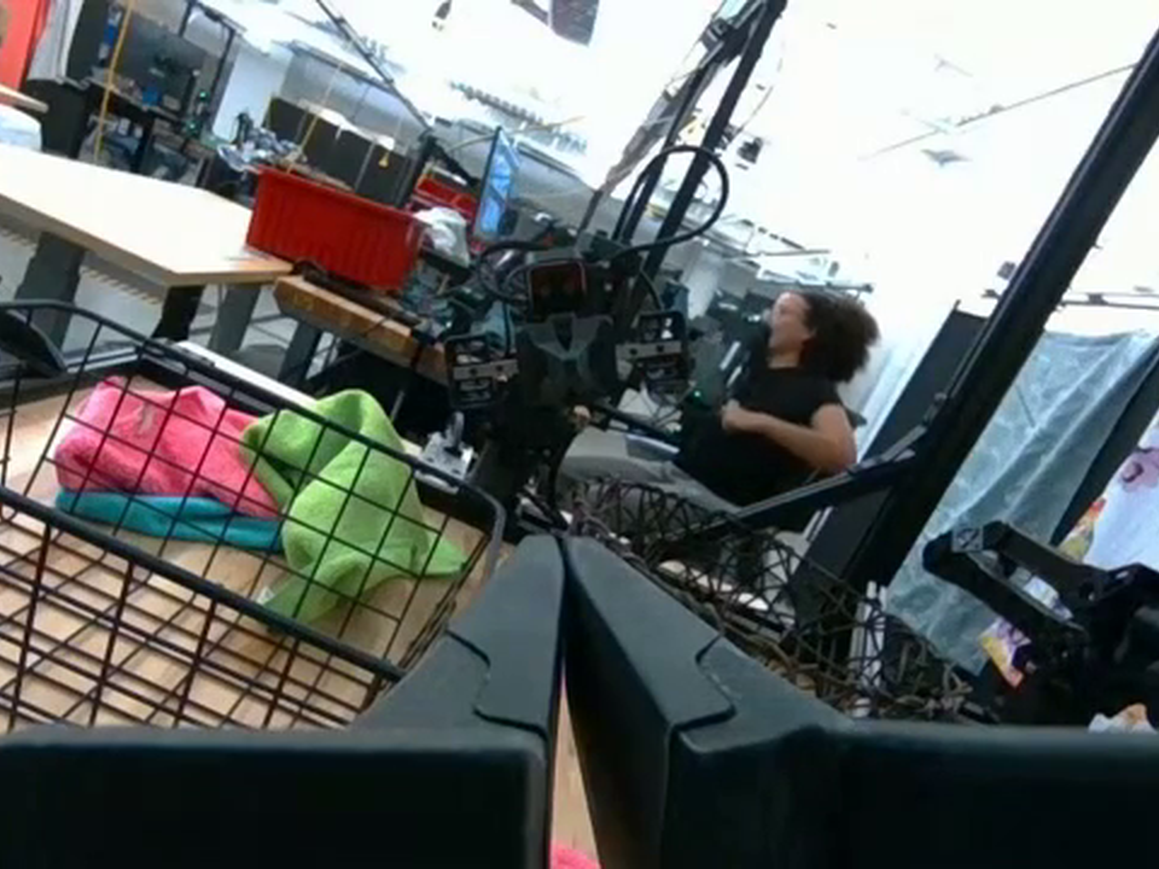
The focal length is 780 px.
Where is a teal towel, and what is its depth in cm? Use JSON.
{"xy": [208, 522], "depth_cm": 53.0}
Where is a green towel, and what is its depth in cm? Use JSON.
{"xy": [358, 544], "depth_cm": 48.6}
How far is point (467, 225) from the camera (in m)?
3.40
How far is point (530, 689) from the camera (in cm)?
6.4
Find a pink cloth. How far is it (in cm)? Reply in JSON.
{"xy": [138, 438], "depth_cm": 53.3}
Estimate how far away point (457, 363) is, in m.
0.60
